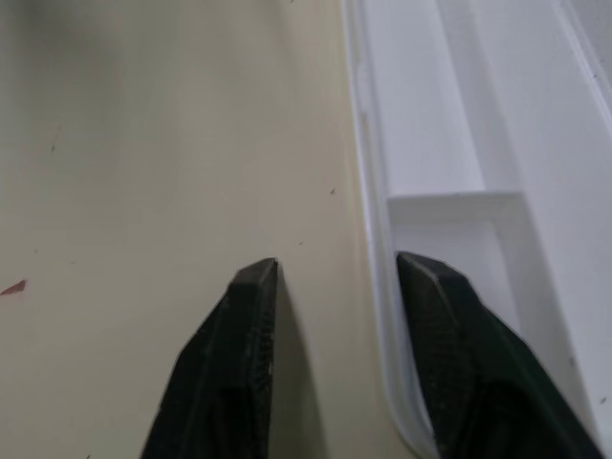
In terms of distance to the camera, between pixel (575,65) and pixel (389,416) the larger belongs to pixel (575,65).
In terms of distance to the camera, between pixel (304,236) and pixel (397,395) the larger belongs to pixel (304,236).
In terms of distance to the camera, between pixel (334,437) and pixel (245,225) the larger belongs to pixel (245,225).
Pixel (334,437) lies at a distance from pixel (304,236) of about 5 centimeters.
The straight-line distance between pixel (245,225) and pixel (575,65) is 12 centimeters.
